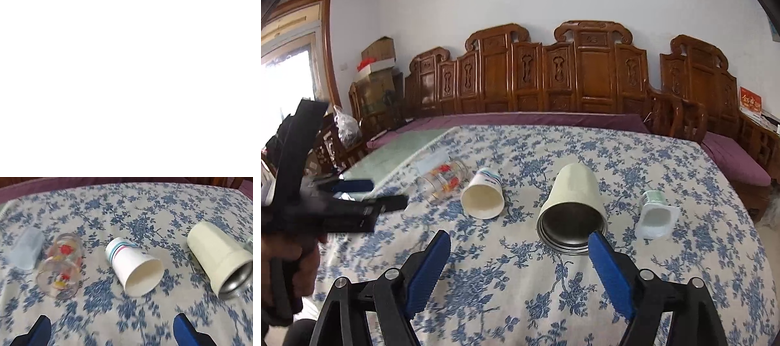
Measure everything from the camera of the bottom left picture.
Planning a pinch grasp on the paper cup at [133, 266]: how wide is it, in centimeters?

Maybe 5.9 centimeters.

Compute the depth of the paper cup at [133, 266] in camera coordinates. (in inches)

The camera is 9.5 inches from the paper cup at [133, 266].

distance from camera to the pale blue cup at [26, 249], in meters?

It's about 0.303 meters away.

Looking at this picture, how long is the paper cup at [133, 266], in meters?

I make the paper cup at [133, 266] about 0.097 meters.

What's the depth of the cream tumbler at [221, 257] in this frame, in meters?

It's about 0.237 meters away.

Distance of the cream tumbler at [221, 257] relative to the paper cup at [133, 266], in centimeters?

About 13.9 centimeters.

